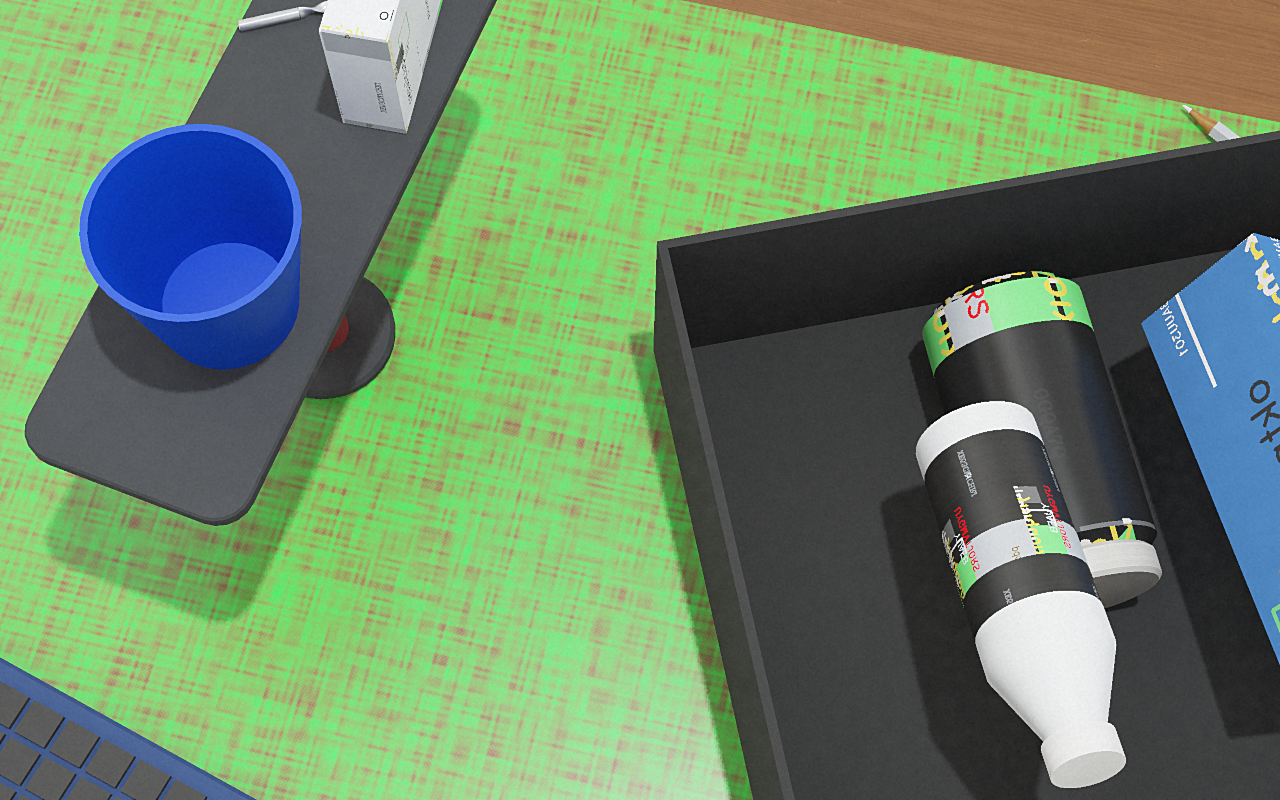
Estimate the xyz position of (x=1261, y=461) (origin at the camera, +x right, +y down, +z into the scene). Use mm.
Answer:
(266, 26, 837)

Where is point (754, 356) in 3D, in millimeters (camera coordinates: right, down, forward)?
(56, -21, 965)

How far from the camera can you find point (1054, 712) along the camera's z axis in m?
0.761

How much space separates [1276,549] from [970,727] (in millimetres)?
163

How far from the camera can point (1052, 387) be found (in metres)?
0.876

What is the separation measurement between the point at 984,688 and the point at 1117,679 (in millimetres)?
62

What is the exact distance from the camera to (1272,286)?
33.27 inches

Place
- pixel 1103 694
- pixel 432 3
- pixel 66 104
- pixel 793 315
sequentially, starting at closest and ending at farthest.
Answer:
pixel 1103 694, pixel 432 3, pixel 793 315, pixel 66 104

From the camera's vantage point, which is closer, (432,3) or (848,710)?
(432,3)

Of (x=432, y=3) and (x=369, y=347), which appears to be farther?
(x=369, y=347)

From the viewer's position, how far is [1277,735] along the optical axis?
2.941 feet

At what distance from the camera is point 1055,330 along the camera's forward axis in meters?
0.889

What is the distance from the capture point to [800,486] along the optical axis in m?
0.940

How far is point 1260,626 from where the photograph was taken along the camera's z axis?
91.5 cm

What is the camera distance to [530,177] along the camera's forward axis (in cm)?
100.5

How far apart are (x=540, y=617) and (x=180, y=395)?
214mm

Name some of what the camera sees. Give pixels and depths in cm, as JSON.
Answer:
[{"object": "cup", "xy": [199, 242], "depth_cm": 80.9}]

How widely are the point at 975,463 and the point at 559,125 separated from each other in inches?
12.52
